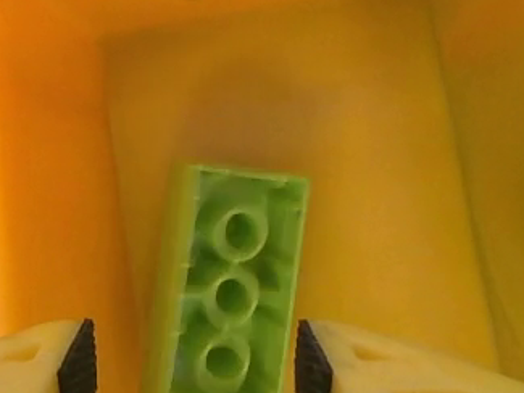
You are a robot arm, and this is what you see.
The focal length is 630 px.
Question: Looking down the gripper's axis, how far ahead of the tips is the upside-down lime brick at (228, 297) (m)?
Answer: Approximately 0.054 meters.

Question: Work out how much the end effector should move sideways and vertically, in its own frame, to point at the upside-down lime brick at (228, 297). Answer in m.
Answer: 0.008 meters to the right / 0.039 meters down.

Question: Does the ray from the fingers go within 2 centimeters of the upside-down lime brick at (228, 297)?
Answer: Nope.

